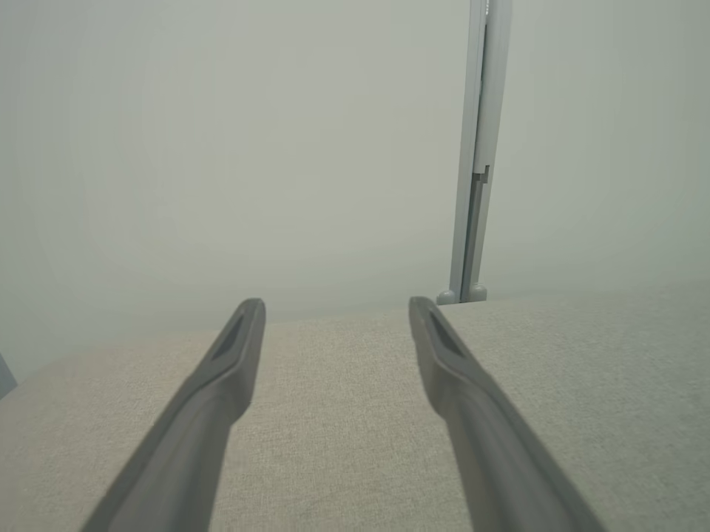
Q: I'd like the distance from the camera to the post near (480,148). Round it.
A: ~29 in
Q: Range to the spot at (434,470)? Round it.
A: ~10 in
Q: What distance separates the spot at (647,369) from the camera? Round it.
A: ~14 in
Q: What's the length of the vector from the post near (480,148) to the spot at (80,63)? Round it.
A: ~28 in
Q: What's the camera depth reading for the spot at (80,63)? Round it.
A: ~22 in
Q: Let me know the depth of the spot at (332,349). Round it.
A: ~16 in
